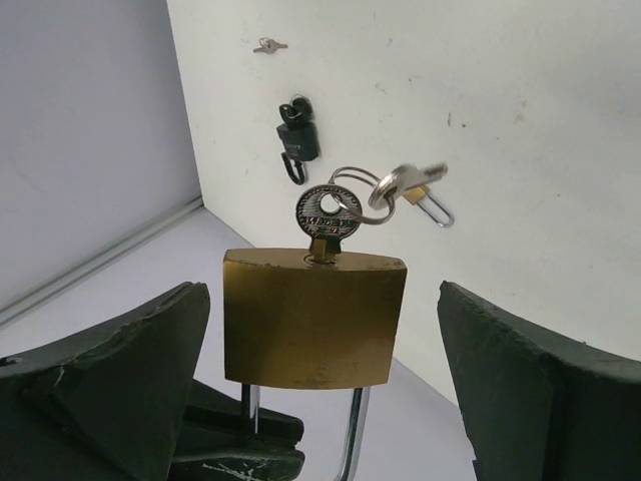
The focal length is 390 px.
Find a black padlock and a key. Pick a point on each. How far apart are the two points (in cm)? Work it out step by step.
Black padlock: pixel (298, 137), depth ≈ 52.7 cm
Key: pixel (270, 45), depth ≈ 50.2 cm
Offset across the image ≈ 11.8 cm
Depth offset = 52.7 − 50.2 = 2.5 cm
Distance = √(offset across the image² + depth offset²) = √(11.8² + 2.5²) = 12.1 cm
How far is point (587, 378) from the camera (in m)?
0.065
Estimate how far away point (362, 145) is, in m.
0.495
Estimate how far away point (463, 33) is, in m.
0.344
